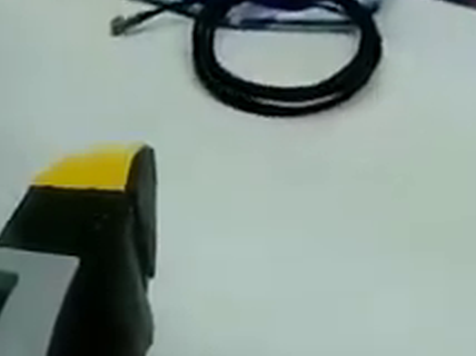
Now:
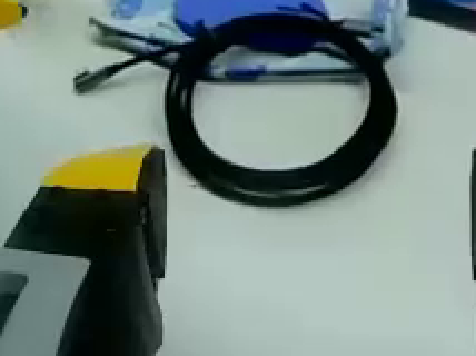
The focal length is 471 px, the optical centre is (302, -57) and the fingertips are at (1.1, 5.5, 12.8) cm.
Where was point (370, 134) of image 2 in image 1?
[360, 65]
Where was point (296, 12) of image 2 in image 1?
out of view
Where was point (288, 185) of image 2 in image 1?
[289, 98]
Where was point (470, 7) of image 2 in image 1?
out of view
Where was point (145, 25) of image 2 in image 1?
out of view
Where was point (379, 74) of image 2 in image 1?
[369, 23]
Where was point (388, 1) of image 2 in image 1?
out of view
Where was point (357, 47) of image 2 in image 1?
[350, 3]
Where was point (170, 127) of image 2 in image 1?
[194, 55]
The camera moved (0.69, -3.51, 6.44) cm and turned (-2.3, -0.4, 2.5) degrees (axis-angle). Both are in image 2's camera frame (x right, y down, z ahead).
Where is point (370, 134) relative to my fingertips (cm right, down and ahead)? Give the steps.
Same point in image 1: (360, 65)
Lens distortion: too large to triangulate
Depth ≈ 22.5 cm
Right of the camera ≈ 3.4 cm
Down from the camera ≈ 9.7 cm
From the fingertips = (right, down, depth) - fingertips = (3.4, 9.7, 22.5) - (1.1, 5.5, 12.8) = (2.3, 4.2, 9.7) cm
If I closed now, would that point be between the fingertips? no
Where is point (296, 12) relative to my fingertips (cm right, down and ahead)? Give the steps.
Same point in image 1: out of view, so can't triangulate
Depth ≈ 30.6 cm
Right of the camera = (x - centre x) × depth / focal length = (296 - 302) × 30.6 / 471 = -0.4 cm
Down from the camera = (y - centre y) × depth / focal length = (12 - (-57)) × 30.6 / 471 = 4.5 cm
From the fingertips = (right, down, depth) - fingertips = (-0.4, 4.5, 30.6) - (1.1, 5.5, 12.8) = (-1.5, -1.0, 17.8) cm
If I closed now, would that point be between the fingertips? no
